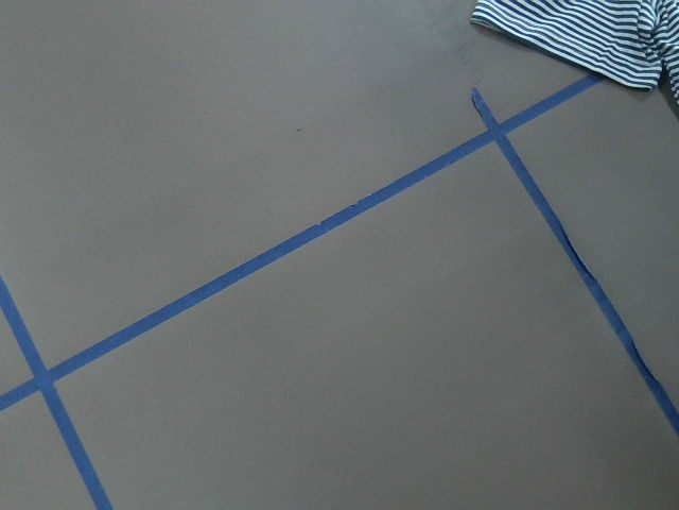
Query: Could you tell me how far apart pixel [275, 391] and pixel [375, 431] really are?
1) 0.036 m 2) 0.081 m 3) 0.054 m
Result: 2)
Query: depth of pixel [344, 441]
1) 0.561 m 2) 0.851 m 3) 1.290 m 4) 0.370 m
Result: 4)
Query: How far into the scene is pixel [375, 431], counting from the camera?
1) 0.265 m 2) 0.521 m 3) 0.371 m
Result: 3)
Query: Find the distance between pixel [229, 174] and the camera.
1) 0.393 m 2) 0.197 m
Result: 1)
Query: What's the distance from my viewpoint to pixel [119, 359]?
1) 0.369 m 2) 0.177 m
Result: 1)
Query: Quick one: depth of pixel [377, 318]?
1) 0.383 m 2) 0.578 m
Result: 1)
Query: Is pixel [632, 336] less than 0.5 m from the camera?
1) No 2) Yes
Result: 2)
